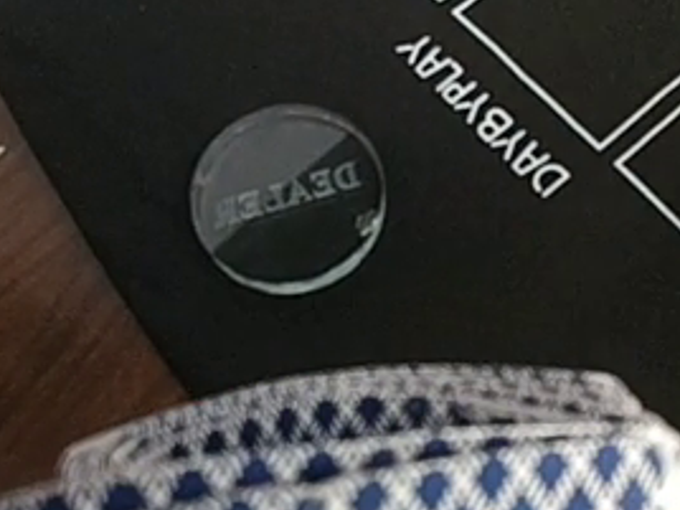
1. Compared with the surface at column 239, row 501, is the surface at column 277, row 44 closer to the camera?
(A) No (B) Yes
(A)
2. Check: the surface at column 168, row 369 nearer than 20 inches to camera?
(A) Yes (B) No
(A)
3. Along the viewing direction, how far away is the surface at column 437, row 107?
(A) 6.3 inches (B) 10.6 inches
(B)
4. What is the distance between the camera and the surface at column 625, row 234?
(A) 9.6 inches (B) 4.7 inches
(A)
5. I'd like to know the distance between the surface at column 437, row 107 and the surface at column 77, row 432.
(A) 26.9 inches (B) 12.8 inches (C) 56.4 inches (D) 6.1 inches
(D)
6. Depth to the surface at column 77, row 432, please.
(A) 17.1 inches (B) 10.3 inches
(B)
